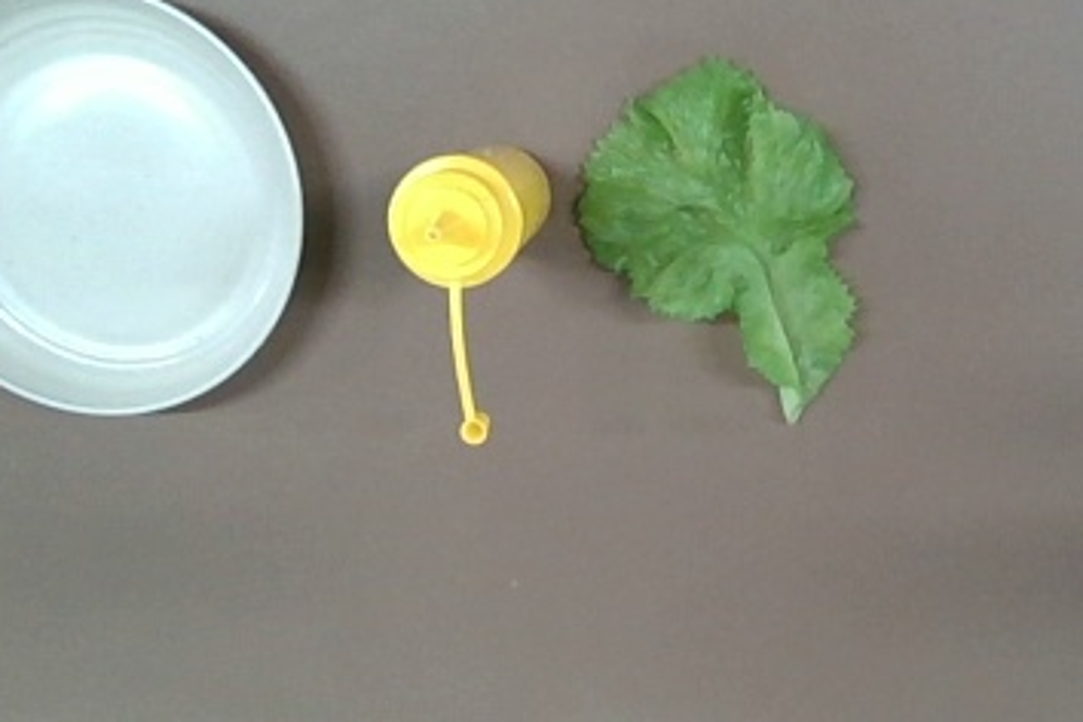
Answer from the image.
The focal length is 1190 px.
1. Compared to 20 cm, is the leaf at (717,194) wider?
nope
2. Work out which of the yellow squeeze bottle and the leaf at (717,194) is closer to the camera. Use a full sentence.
Of the two, the yellow squeeze bottle and the leaf at (717,194), the one nearest the camera is the yellow squeeze bottle.
